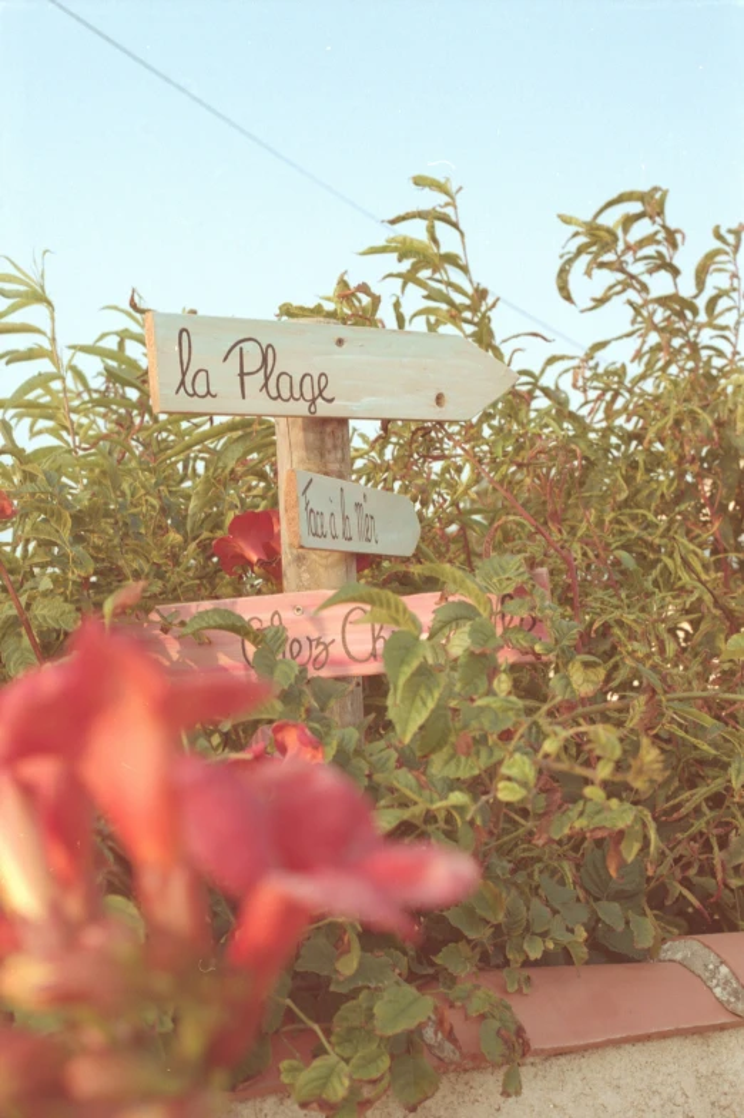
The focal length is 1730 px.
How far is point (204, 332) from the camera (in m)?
1.776
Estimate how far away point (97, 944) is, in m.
0.837
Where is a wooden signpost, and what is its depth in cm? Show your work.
Position in the image: (317, 457)
Opposite edges: (317, 322), (342, 722)
Size in pixels = sqrt((342 - 317)^2 + (722 - 322)^2) = 401 px
Real size ≈ 43.0 cm
Depth = focal length * real size / size in pixels = 1730 * 43.0 / 401 = 185.5 cm
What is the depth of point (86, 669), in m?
0.835
